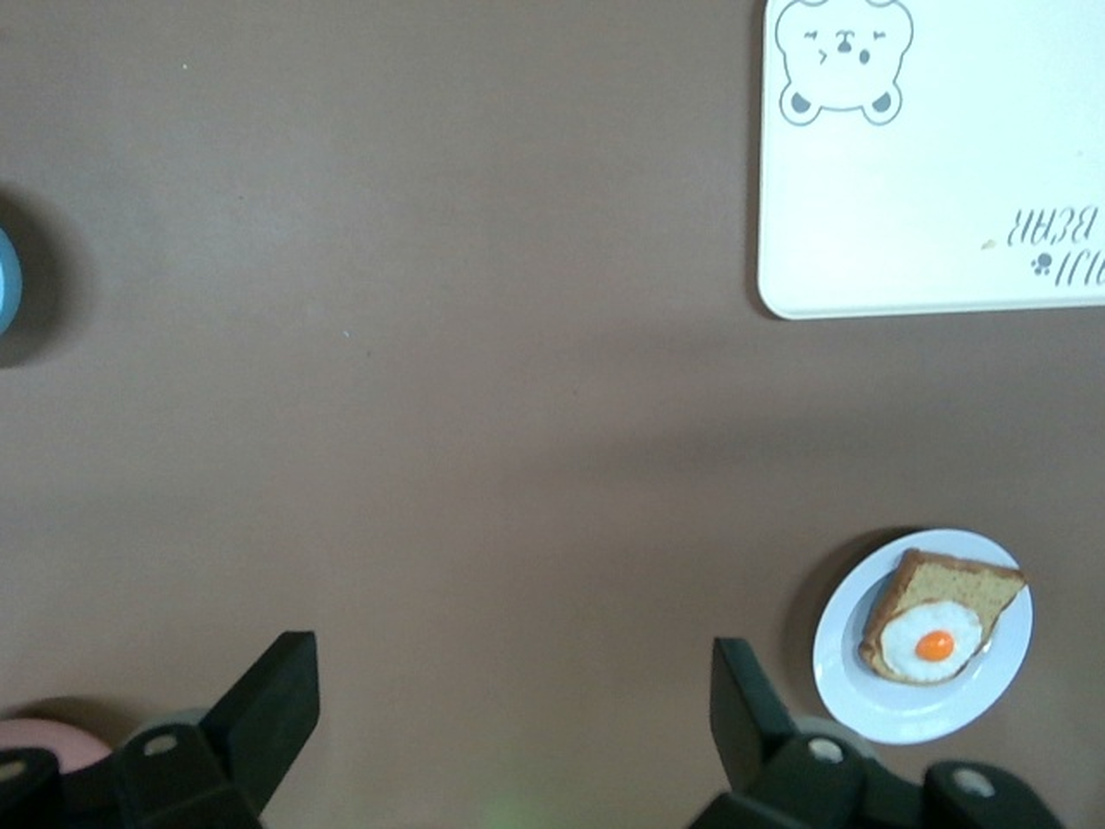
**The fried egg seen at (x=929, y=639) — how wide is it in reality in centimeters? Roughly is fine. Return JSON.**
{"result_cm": 9}

